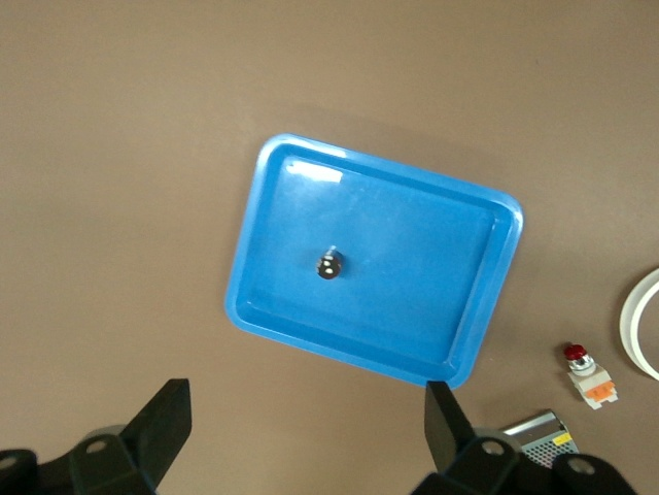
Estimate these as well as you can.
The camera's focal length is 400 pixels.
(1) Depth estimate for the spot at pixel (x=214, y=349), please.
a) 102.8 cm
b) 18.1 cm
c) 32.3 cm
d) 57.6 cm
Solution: d
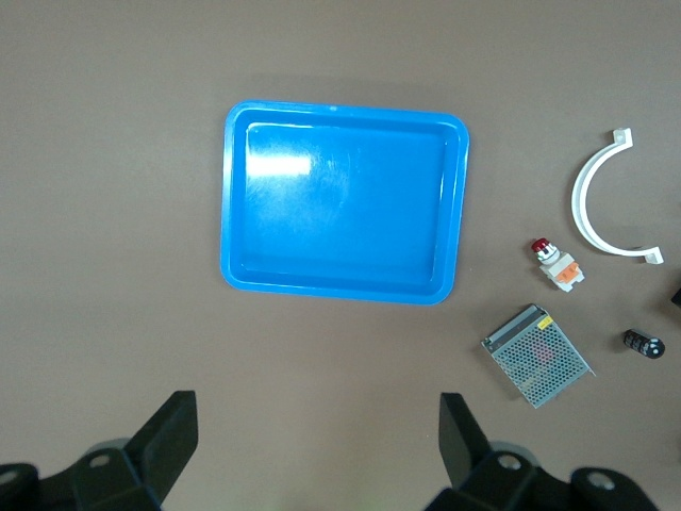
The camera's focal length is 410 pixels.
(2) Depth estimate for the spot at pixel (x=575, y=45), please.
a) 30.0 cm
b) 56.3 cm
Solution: b
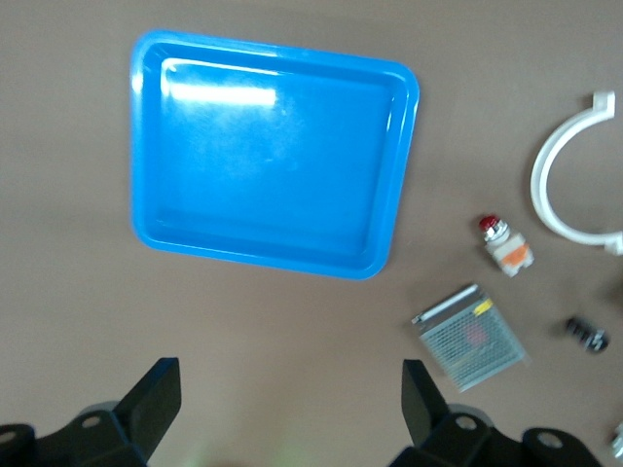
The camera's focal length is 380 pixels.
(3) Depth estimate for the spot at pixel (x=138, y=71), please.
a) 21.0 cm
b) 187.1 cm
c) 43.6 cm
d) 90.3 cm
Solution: c
